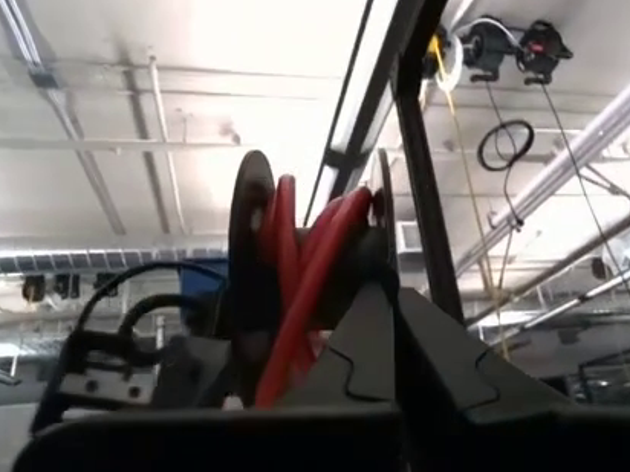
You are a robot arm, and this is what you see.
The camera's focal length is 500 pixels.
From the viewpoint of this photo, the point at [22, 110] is 116.3 in away.
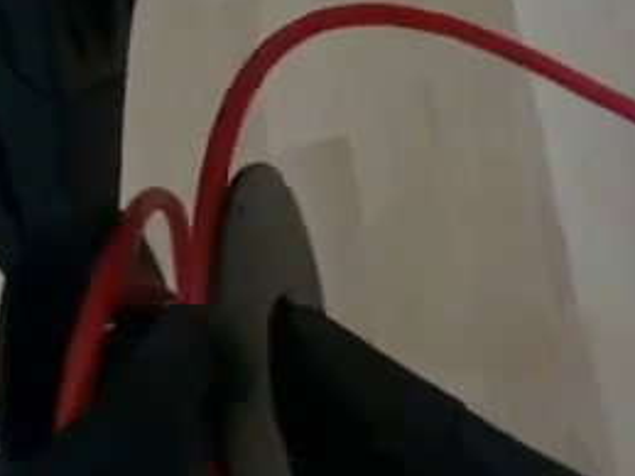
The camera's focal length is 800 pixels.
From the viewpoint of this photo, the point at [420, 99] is 15.8 in away.
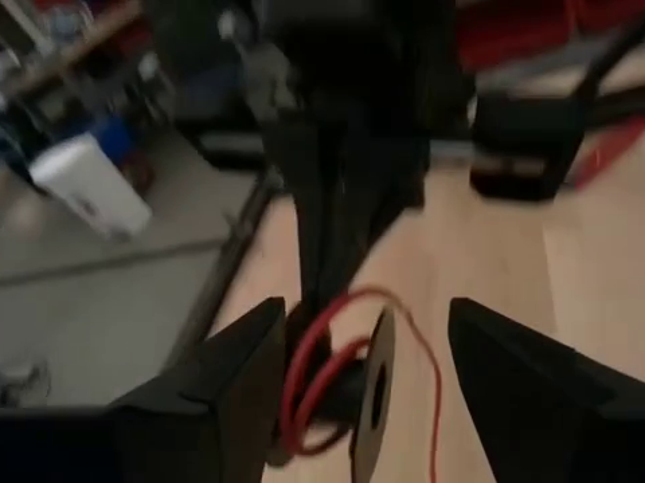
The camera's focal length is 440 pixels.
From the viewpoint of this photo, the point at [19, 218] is 157.5 in away.
